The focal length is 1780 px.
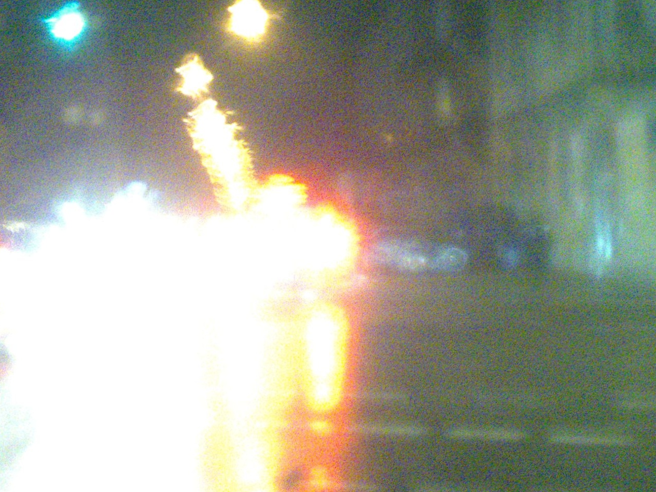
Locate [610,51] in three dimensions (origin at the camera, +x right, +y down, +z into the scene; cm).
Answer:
(650, -445, 4084)

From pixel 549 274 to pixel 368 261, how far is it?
35.8 ft

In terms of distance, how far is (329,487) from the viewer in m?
8.97

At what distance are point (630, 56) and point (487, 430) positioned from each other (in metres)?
30.4

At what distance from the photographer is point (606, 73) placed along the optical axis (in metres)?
40.9

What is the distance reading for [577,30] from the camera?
49.6 m

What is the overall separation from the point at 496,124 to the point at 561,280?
2577 cm

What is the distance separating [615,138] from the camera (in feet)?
149

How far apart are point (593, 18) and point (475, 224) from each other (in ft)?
44.4

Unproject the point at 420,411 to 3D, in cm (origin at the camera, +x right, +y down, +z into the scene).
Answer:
(62, 109, 1184)

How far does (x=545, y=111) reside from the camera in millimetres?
50987

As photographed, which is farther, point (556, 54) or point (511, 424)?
point (556, 54)

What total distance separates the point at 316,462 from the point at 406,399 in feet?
10.9

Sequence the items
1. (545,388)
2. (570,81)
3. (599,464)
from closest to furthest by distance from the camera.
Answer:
(599,464) → (545,388) → (570,81)

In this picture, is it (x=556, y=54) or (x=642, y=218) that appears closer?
(x=642, y=218)

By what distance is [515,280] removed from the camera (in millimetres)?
40065

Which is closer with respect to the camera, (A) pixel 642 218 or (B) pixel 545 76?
(A) pixel 642 218

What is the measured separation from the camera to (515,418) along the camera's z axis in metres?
11.8

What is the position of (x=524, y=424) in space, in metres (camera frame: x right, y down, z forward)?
(1.28, 1.16, 11.60)

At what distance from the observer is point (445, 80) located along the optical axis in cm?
7608

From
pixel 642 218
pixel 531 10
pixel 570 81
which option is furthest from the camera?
pixel 531 10

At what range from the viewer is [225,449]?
10177 mm

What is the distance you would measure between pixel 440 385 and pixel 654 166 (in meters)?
28.1
